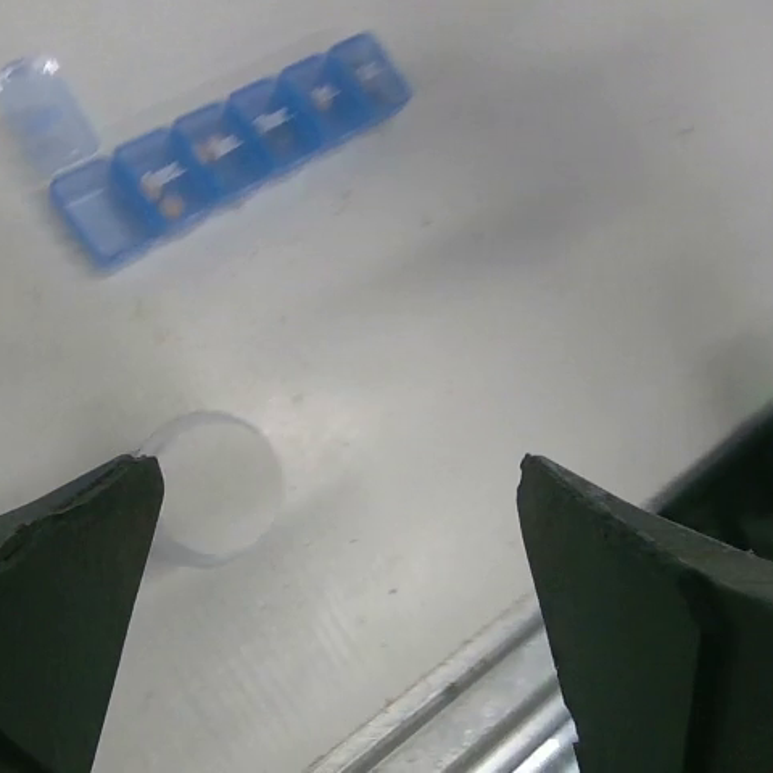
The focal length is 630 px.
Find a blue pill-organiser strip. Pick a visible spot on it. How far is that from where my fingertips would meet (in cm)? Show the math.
Where the fingertips would meet: pixel (334, 469), depth ≈ 14.9 cm
Blue pill-organiser strip: pixel (163, 181), depth ≈ 25.8 cm
Forward = object depth - fingertip depth = 25.8 - 14.9 = 10.9 cm
Right of the fingertips ≈ -7.0 cm
Down from the fingertips ≈ -10.5 cm
Total distance = √(forward² + right² + down²) = √(10.9² + (-7.0)² + (-10.5)²) = 16.7 cm
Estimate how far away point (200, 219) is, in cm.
28.3
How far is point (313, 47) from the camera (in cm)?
31.5
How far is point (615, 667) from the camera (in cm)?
9.6
